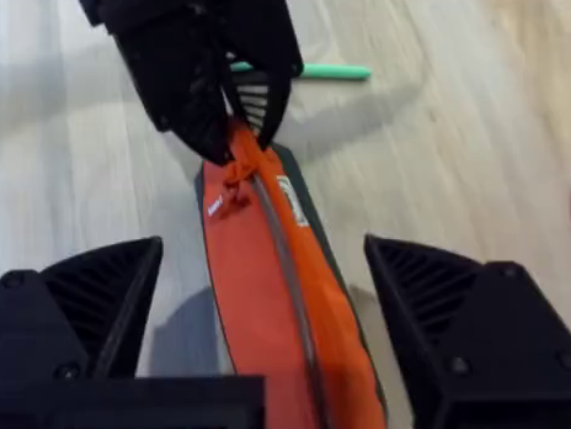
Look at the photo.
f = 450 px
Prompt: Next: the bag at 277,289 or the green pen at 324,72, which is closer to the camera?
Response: the bag

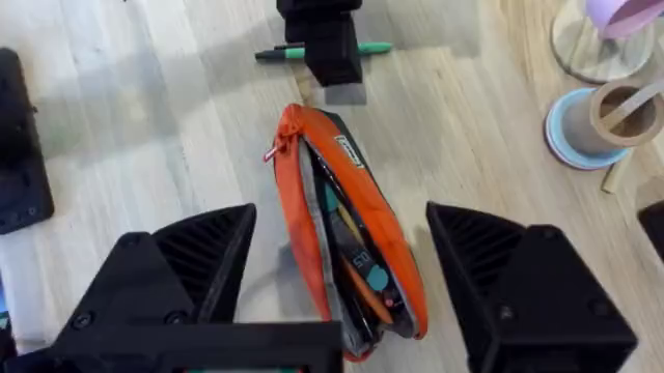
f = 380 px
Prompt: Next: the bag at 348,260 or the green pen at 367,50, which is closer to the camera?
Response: the bag

